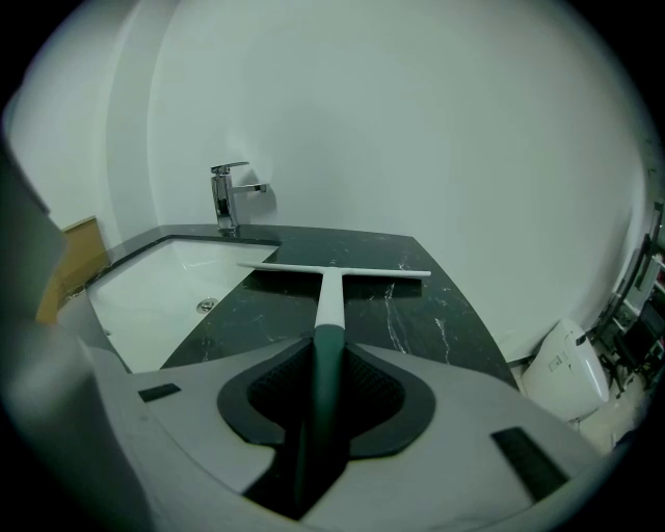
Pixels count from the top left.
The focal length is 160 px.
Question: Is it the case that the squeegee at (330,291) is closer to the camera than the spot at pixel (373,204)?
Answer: yes

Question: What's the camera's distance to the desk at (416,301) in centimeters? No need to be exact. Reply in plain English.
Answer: The range from the camera to the desk at (416,301) is 16 cm.

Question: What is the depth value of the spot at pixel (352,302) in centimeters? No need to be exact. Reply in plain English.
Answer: The depth of the spot at pixel (352,302) is 16 cm.

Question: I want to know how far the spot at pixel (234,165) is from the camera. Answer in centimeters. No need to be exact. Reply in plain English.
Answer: The distance from the camera to the spot at pixel (234,165) is 33 cm.

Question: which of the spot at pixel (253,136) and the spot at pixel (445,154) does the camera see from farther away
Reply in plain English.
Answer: Of the spot at pixel (253,136) and the spot at pixel (445,154), the more remote from the camera is the spot at pixel (253,136).

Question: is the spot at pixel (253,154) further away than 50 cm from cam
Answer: no

